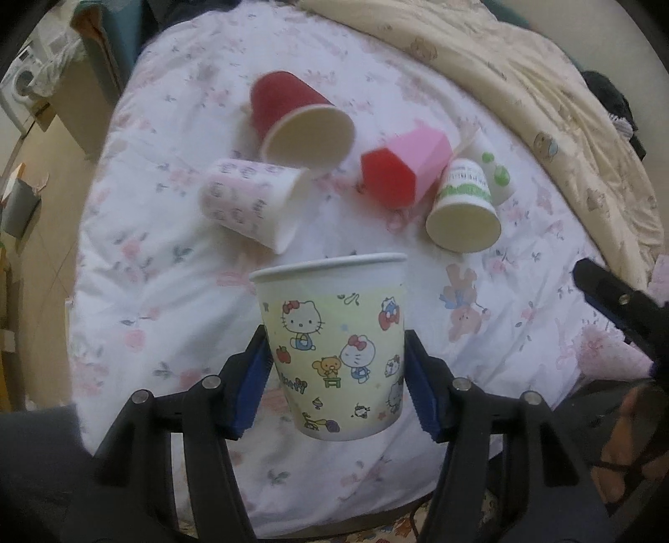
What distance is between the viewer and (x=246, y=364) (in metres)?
0.084

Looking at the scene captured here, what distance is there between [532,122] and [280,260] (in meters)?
0.464

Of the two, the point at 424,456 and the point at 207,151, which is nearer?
the point at 424,456

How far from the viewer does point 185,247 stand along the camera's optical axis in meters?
0.196

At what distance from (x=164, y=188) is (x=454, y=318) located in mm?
310

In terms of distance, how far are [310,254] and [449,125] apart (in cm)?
29.8

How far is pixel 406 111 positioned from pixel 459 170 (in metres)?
0.158

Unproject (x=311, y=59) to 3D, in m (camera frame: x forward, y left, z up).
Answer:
(0.318, 0.041, 0.340)

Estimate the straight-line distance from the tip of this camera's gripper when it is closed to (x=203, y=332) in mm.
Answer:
113

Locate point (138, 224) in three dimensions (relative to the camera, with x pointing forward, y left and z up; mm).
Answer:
(188, 187, 41)

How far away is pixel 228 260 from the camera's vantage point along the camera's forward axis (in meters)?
0.203

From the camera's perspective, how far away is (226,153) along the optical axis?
0.233m

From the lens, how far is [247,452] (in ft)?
0.504

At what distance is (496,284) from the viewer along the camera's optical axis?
0.247m

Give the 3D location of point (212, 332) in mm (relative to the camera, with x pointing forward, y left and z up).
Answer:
(179, 96, -50)

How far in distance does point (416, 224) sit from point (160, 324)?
0.838 ft

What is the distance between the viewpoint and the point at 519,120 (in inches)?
12.12

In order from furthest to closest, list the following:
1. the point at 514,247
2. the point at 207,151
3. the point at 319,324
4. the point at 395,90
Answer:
1. the point at 395,90
2. the point at 514,247
3. the point at 207,151
4. the point at 319,324

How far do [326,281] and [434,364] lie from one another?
0.163 ft

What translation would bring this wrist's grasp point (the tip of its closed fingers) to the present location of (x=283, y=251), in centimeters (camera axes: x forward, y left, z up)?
(7.9, 4.4, 4.8)

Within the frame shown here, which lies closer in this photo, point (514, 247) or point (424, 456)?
point (424, 456)

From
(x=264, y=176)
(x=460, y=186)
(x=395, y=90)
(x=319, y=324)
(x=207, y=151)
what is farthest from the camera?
(x=395, y=90)

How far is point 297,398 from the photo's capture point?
3.53 inches

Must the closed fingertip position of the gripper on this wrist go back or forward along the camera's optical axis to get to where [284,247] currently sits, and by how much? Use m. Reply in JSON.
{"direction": "forward", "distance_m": 0.078}

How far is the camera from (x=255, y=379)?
0.280ft

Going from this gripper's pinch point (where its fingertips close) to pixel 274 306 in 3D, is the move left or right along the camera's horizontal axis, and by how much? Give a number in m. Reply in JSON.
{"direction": "left", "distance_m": 0.021}

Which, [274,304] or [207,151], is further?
[207,151]
